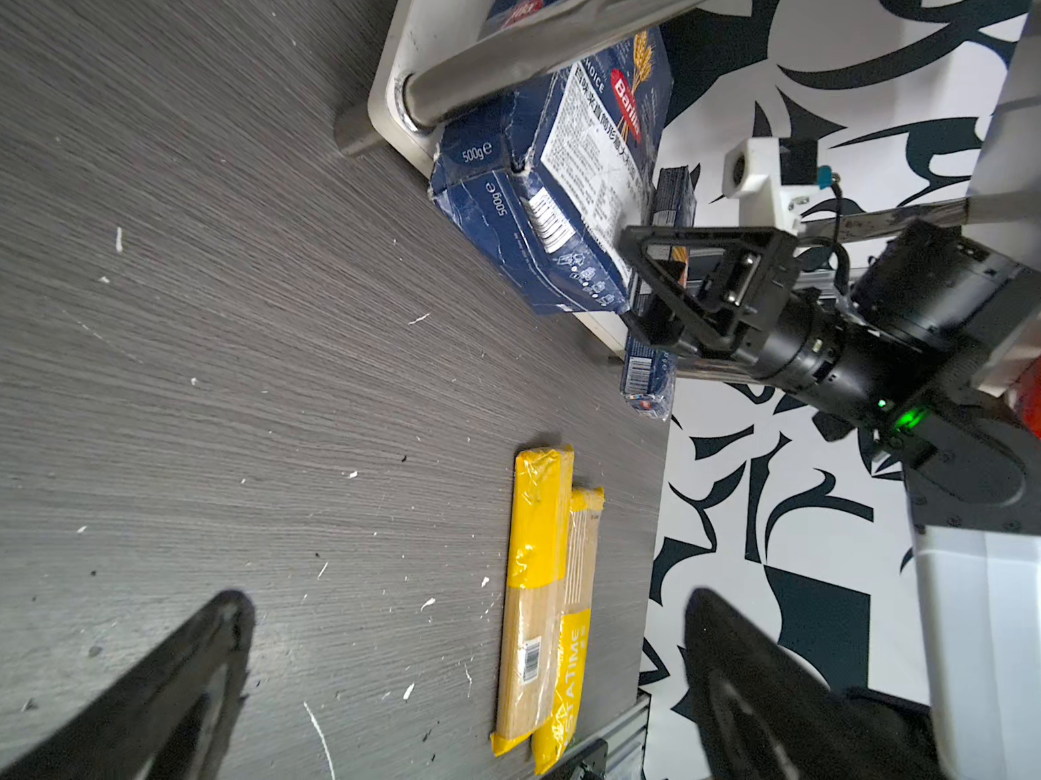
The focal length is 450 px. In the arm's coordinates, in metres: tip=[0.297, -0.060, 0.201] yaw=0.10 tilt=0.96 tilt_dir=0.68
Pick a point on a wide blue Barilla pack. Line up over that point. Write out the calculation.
Wide blue Barilla pack: pixel (545, 161)
Spot straight below the gripper: (164, 478)
Error right in the picture ≈ 0.122 m
Error up in the picture ≈ 0.144 m
Picture right, in the arm's axes = (cos(yaw), sin(yaw)) = (cos(0.10), sin(0.10)) = (0.995, 0.100)
Picture up, in the arm's axes = (-sin(yaw), cos(yaw)) = (-0.100, 0.995)
Move = error right × picture right + error up × picture up = 0.122 × (0.995, 0.100) + 0.144 × (-0.100, 0.995) = (0.107, 0.155) m
New position = tip + move = (0.297, -0.060) + (0.107, 0.155) = (0.404, 0.095) m
Length of the move = √(0.107² + 0.155²) = 0.188 m
Lined up before the move (within 0.02 m)? 0.188 ≥ 0.02, so no
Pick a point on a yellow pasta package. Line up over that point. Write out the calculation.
Yellow pasta package: pixel (545, 467)
Spot straight below the gripper: (164, 478)
Error right in the picture ≈ 0.329 m
Error up in the picture ≈ -0.047 m (as if seen from straight overhead; perspective puts the point's pixel above the landing spot)
Picture right, in the arm's axes = (cos(yaw), sin(yaw)) = (cos(0.10), sin(0.10)) = (0.995, 0.100)
Picture up, in the arm's axes = (-sin(yaw), cos(yaw)) = (-0.100, 0.995)
Move = error right × picture right + error up × picture up = 0.329 × (0.995, 0.100) + (-0.047) × (-0.100, 0.995) = (0.332, -0.014) m
New position = tip + move = (0.297, -0.060) + (0.332, -0.014) = (0.629, -0.074) m
Length of the move = √(0.332² + (-0.014)²) = 0.332 m
Lined up before the move (within 0.02 m)? 0.332 ≥ 0.02, so no
